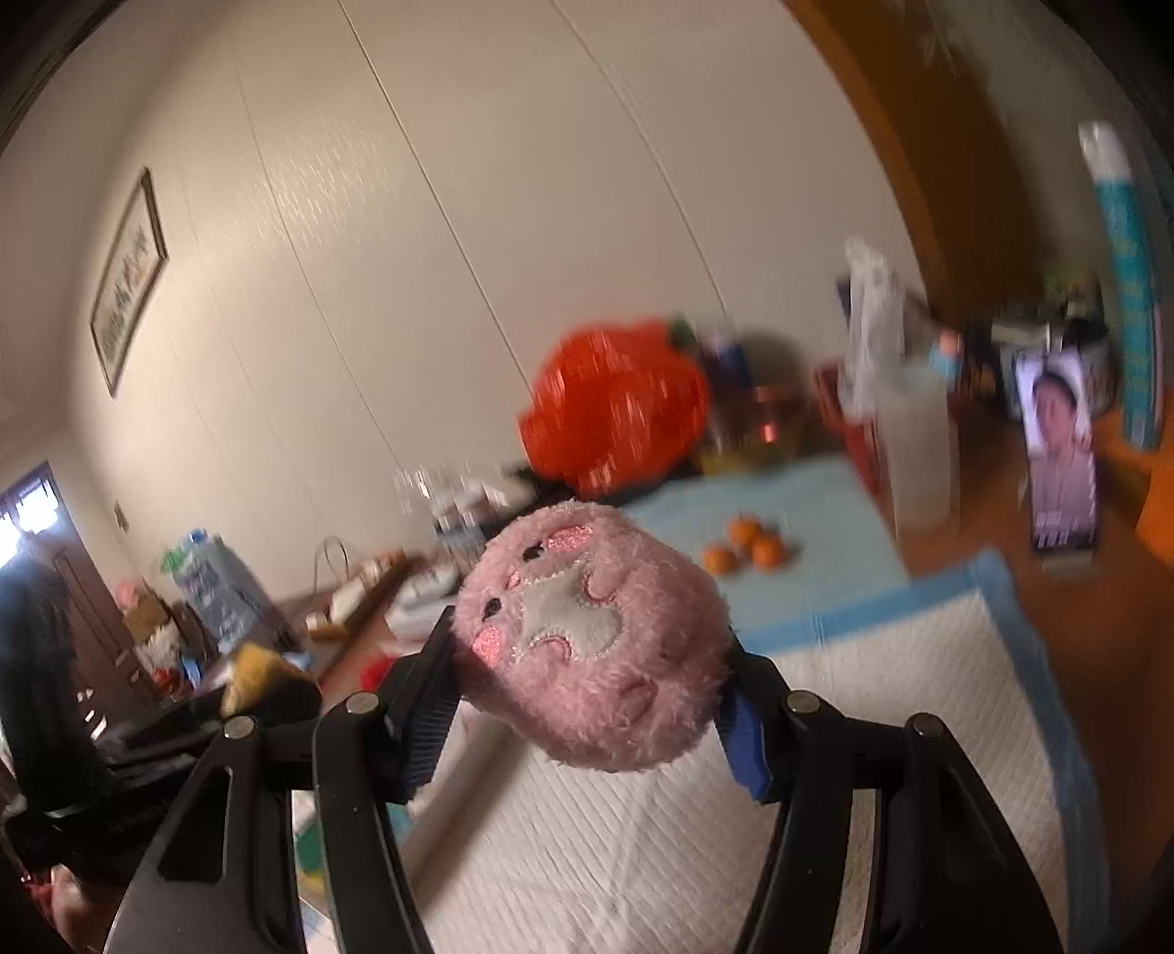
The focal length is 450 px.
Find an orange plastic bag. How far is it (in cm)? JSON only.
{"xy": [621, 405], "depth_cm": 58.4}
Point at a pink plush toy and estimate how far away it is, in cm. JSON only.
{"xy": [593, 637], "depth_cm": 8.8}
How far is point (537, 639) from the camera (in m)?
0.09
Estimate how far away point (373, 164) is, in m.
0.67
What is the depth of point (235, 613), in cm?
135.2
